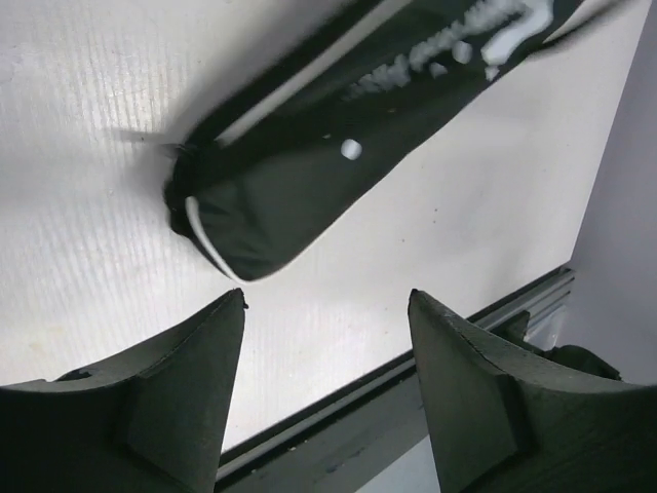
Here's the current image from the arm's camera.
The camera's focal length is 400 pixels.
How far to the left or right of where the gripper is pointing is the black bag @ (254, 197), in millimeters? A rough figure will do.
39 mm left
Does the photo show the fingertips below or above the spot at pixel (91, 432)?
above
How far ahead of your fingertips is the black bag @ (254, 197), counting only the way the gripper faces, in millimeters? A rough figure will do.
74 mm
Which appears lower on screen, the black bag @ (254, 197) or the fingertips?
the fingertips
